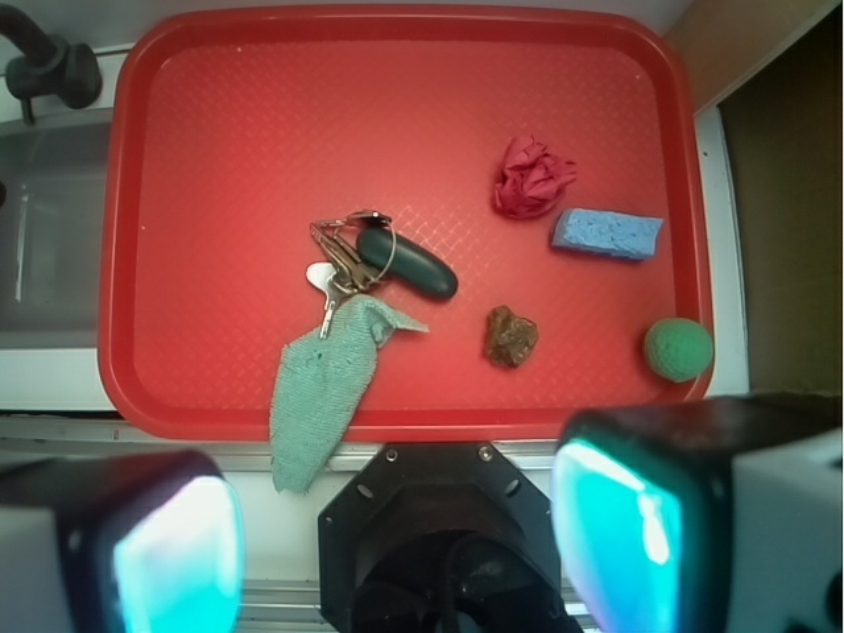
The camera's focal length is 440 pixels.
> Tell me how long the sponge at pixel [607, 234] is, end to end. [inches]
2.7 inches
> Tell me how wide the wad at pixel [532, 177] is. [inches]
1.9 inches
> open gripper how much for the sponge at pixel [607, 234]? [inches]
1.1 inches
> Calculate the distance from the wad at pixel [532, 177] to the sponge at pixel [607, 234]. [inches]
2.4 inches
